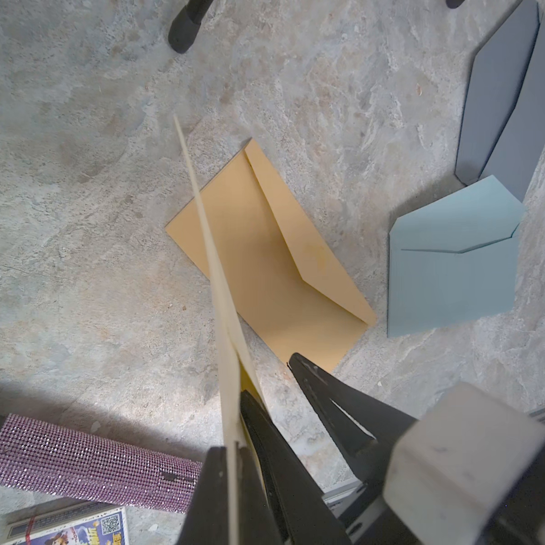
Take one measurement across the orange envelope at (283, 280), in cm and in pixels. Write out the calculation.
Real span ≈ 21.6 cm
Edges: (213, 178), (339, 360)
Span in pixels = sqrt((339 - 213)^2 + (360 - 178)^2) = 221 px
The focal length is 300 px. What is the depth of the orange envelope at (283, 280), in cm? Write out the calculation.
Distance = focal length * real span / span in pixels = 300 * 21.6 / 221 = 29.3 cm
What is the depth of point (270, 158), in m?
0.273
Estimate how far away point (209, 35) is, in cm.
24.2
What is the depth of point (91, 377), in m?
0.242
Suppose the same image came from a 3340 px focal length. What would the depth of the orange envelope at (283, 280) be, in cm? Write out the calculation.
Distance = focal length * real span / span in pixels = 3340 * 21.6 / 221 = 326.4 cm
